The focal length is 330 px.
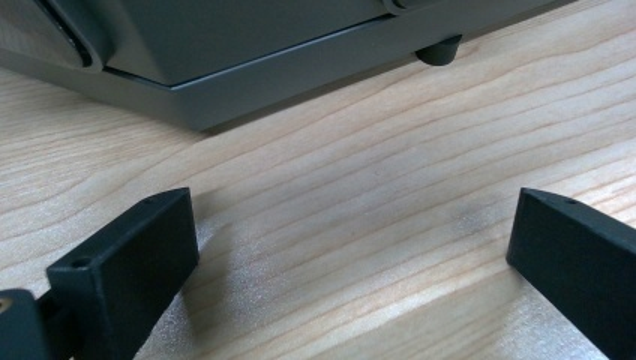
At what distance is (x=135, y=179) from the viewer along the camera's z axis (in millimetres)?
142

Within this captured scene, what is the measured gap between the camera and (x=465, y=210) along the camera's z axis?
13.4 cm

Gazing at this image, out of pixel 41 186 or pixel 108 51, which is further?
pixel 41 186

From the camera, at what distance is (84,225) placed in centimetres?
13.2

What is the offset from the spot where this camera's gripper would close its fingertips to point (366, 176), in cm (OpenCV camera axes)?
(1.2, -0.9, 2.9)

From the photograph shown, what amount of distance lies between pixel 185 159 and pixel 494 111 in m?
0.148

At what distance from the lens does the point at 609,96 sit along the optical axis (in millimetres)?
161

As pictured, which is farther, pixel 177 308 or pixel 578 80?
pixel 578 80

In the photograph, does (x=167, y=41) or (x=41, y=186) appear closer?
(x=167, y=41)

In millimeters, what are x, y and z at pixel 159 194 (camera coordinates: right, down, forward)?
(-44, 4, 90)

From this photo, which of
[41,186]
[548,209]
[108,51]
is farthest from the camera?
[41,186]

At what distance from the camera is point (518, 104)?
6.30 inches

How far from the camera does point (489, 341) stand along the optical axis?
0.112 metres

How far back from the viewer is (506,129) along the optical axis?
0.153 metres

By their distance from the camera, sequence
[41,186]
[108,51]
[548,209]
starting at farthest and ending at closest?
[41,186] → [108,51] → [548,209]

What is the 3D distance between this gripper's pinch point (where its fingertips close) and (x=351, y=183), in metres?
0.028

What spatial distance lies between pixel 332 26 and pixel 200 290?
0.362 ft

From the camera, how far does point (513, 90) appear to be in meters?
0.164

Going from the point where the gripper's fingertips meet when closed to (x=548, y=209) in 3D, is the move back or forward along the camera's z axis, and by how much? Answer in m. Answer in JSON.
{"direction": "back", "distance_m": 0.033}

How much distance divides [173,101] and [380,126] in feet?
0.295

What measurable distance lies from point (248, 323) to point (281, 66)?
3.80 inches

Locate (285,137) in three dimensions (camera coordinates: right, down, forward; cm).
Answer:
(-1.5, -2.0, 15.2)

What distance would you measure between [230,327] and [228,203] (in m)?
0.048

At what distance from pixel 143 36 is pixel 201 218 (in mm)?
70

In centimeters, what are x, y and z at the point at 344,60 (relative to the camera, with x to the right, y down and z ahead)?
(1.1, -5.2, 14.1)

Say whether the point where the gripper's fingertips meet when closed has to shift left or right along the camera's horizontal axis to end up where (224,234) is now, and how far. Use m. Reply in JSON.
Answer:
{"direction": "left", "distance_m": 0.047}

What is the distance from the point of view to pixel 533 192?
0.289ft
